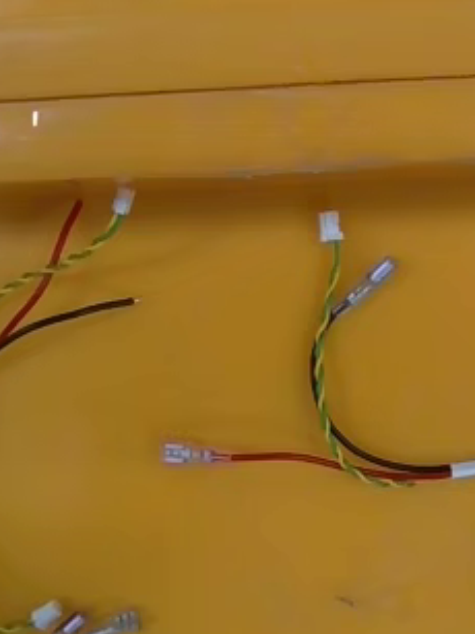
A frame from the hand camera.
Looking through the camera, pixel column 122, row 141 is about 16.5cm away.
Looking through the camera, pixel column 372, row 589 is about 24.4cm away.
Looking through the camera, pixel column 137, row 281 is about 23.4cm away.
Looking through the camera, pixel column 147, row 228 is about 23.1cm away.
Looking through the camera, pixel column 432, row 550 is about 24.0cm away.
